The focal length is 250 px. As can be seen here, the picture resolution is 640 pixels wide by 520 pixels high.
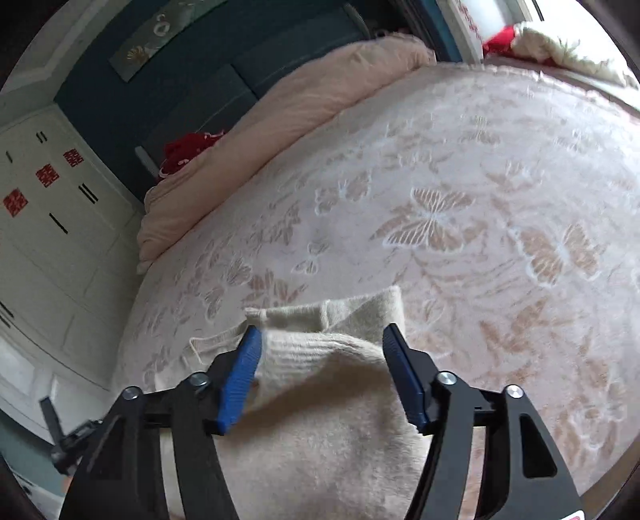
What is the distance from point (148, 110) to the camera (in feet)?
4.25

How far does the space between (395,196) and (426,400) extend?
1.144 feet

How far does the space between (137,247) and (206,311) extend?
5.770 ft

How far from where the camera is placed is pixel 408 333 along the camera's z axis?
0.734 ft

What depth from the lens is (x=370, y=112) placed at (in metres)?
0.71

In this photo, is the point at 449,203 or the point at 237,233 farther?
the point at 237,233

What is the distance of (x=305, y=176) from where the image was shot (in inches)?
23.20

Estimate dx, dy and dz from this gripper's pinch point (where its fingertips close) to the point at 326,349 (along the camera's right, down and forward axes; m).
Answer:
(0.002, 0.018, 0.035)

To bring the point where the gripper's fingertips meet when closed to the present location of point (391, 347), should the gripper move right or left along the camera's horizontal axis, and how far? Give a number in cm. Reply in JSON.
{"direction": "right", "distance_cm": 2.9}

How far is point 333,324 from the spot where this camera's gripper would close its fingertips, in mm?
125

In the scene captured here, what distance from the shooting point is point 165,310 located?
57.3 cm

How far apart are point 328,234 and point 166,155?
1307mm

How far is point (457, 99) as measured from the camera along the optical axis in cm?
48.6

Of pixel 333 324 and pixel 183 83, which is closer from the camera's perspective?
pixel 333 324

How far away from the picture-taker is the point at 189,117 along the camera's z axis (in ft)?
4.54

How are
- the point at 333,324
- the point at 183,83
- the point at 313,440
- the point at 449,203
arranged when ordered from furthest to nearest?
the point at 183,83 → the point at 449,203 → the point at 333,324 → the point at 313,440

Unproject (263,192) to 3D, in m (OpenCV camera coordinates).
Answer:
(-0.170, -0.225, 0.690)

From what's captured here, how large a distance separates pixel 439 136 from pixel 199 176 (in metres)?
0.87

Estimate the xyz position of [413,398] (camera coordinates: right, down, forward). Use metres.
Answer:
(0.030, 0.042, 0.069)

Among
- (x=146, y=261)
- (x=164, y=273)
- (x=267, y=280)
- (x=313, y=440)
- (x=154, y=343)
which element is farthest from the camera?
(x=146, y=261)

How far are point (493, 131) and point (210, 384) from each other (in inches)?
21.37

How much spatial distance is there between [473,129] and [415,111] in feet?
0.78

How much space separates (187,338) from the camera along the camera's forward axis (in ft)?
1.41

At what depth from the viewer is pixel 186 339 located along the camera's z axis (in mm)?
430

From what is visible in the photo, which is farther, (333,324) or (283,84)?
(283,84)

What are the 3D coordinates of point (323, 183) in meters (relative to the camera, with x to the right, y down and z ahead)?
(0.005, -0.186, 0.515)

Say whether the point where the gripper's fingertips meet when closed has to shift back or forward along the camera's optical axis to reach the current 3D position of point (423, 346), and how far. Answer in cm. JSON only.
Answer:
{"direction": "forward", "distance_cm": 7.8}
